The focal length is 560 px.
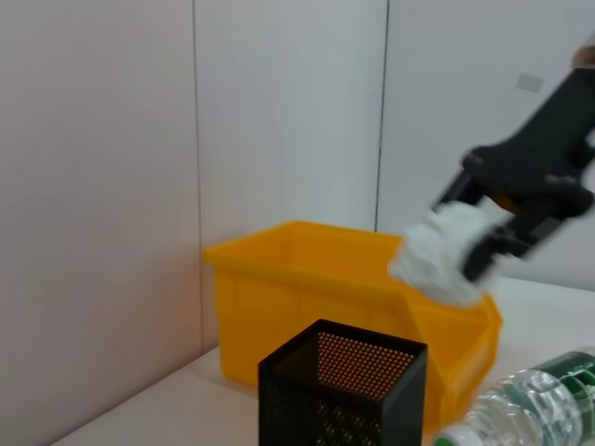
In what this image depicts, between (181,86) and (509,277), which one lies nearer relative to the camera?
(181,86)

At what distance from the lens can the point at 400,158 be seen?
0.85 meters

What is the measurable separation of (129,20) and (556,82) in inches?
21.50

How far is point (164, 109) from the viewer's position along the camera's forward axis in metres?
0.47

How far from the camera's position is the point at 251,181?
589mm

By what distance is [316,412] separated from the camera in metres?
0.29

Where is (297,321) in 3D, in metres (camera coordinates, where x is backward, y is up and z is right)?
(-0.439, -0.075, 0.004)

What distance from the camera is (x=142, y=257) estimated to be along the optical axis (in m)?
0.47

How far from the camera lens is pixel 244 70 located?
554 mm

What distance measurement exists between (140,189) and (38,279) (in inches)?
4.26

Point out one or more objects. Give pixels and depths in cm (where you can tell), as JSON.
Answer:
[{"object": "yellow trash can", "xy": [307, 296], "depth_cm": 42.4}, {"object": "bottle", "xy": [532, 404], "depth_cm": 37.7}, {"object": "white paper ball", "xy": [442, 253]}, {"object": "black mesh pen holder", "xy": [343, 391]}]

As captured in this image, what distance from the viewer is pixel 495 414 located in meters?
0.37

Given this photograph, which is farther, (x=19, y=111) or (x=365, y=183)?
(x=365, y=183)

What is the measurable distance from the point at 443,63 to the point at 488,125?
10.6cm

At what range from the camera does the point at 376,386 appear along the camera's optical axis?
1.123 feet

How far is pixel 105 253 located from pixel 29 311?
71 millimetres

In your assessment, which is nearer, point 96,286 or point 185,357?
point 96,286

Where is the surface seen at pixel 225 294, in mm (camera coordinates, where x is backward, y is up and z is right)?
(-473, -57, -55)
